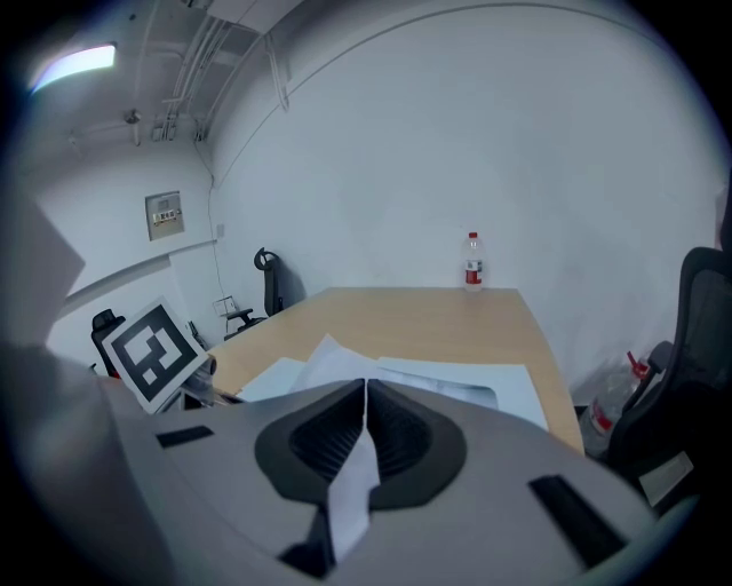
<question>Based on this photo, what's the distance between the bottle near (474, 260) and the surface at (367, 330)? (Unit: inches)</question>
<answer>18.6 in</answer>
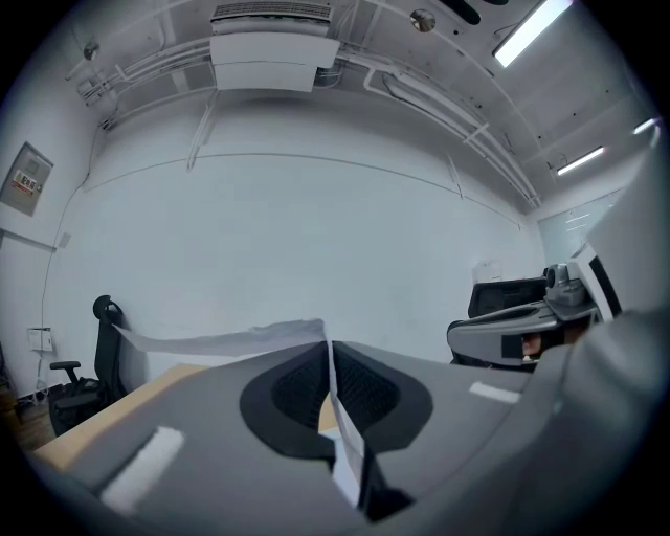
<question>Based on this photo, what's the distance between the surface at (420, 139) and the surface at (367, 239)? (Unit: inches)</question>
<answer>69.2 in</answer>
